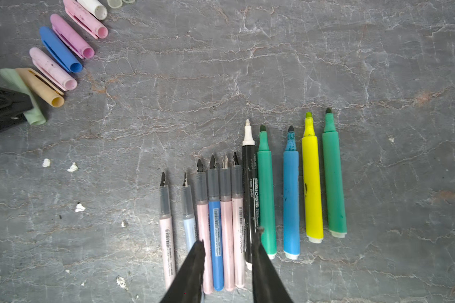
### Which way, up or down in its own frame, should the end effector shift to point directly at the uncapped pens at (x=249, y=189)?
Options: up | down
down

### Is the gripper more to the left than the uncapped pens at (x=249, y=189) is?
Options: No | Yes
Yes

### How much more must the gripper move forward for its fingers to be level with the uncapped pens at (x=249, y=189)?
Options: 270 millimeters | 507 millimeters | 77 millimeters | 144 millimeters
77 millimeters

